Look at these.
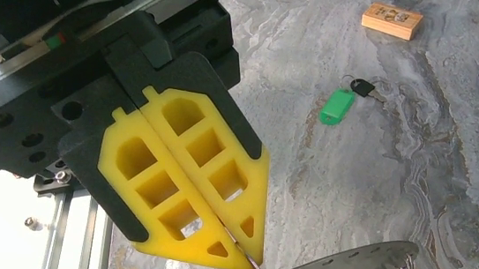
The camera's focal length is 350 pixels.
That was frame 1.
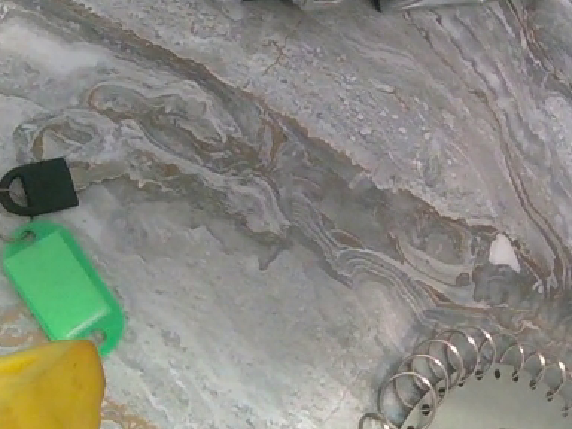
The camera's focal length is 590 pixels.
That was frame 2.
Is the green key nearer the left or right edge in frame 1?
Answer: right
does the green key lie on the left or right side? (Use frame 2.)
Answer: left
